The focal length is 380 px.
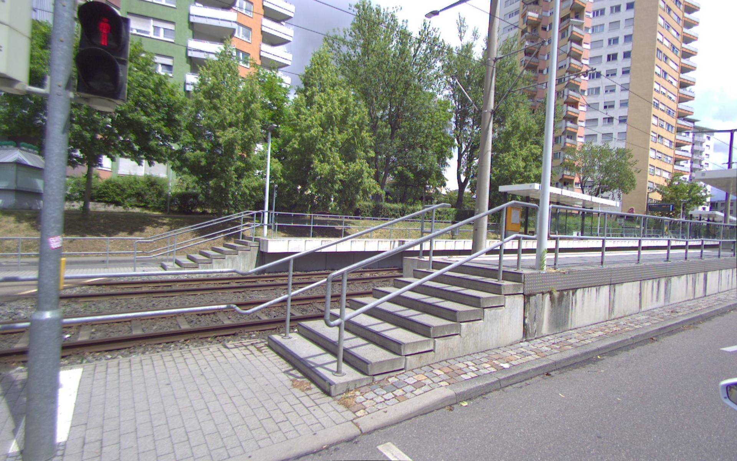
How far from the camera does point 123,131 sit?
17.0m

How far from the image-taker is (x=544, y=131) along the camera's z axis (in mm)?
5361

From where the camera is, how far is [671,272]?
8027 mm

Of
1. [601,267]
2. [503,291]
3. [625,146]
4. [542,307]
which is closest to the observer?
[503,291]

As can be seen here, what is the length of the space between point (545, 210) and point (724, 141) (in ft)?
118

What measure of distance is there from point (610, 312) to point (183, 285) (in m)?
8.67

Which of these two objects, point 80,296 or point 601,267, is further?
point 80,296

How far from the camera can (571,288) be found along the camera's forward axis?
5685 millimetres

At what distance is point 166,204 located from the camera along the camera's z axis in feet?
77.6

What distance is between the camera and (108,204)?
23.6 metres

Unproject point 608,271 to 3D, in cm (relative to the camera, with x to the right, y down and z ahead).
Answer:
(399, 62, 635)

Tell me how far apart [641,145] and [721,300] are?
70.6 metres

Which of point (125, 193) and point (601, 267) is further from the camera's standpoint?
point (125, 193)

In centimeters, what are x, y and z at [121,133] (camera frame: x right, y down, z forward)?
(-1051, -404, 1591)

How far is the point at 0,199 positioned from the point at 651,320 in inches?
1120

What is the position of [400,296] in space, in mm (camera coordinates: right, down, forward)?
(376, 792, 4934)

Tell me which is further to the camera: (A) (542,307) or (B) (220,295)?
(B) (220,295)

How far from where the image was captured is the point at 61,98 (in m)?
2.37

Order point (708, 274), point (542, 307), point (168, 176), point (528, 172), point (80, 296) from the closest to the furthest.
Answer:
point (542, 307), point (80, 296), point (708, 274), point (168, 176), point (528, 172)

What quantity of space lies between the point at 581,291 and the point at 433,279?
2.36 meters

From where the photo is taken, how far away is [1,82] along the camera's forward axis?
2.19m

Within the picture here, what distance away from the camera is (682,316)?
22.2 feet

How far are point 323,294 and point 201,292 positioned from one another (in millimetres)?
2638
